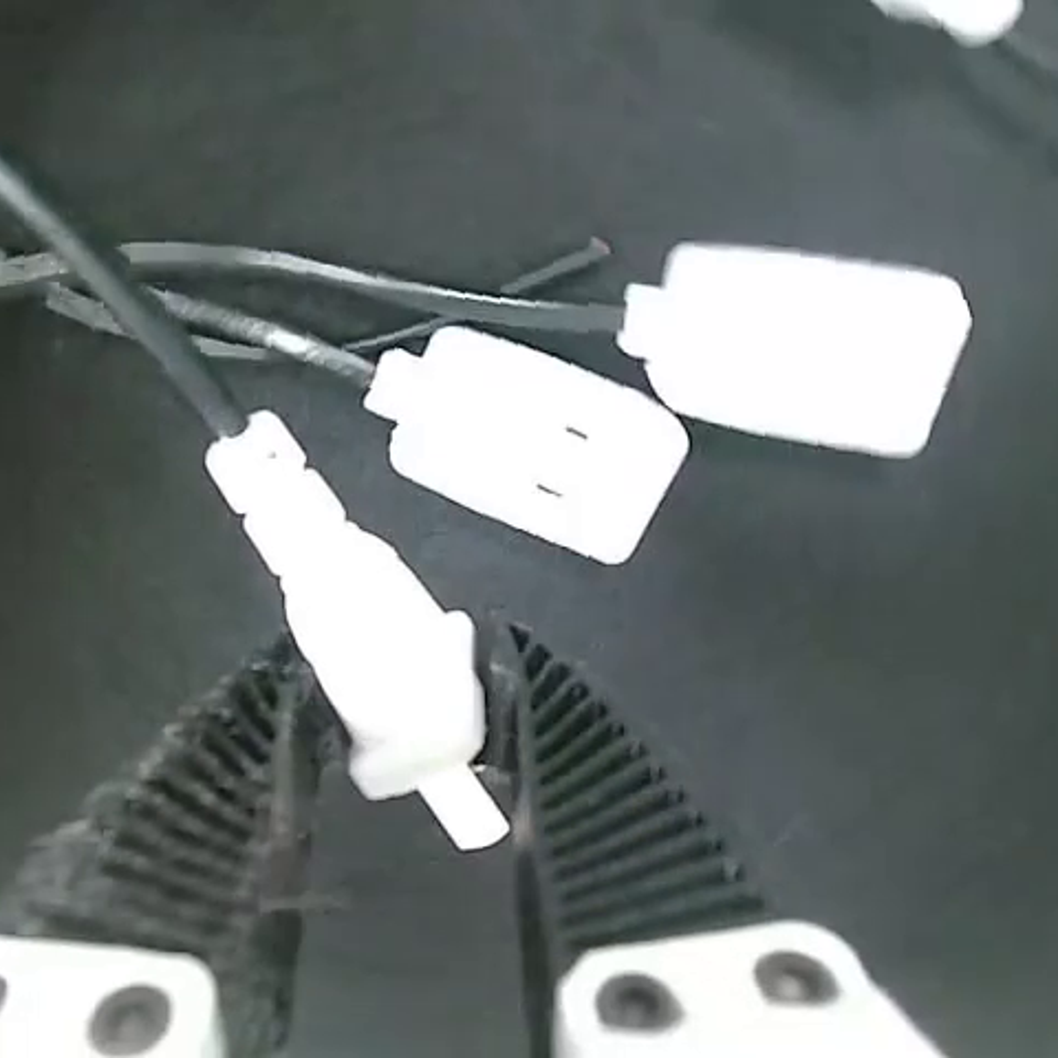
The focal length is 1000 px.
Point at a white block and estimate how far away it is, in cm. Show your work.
Pixel: (803, 344)
Edge pixels: (777, 437), (806, 254)
Size in the image = √((806 - 777)² + (437 - 254)²) = 185 px
Real size ≈ 3.4 cm
Distance = focal length · real size / size in the image = 1000 · 3.4 / 185 = 18.4 cm
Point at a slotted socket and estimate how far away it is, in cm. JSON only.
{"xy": [538, 441], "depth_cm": 18.2}
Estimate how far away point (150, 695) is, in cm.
22.0
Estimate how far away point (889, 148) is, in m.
0.184
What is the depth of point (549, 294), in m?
0.191
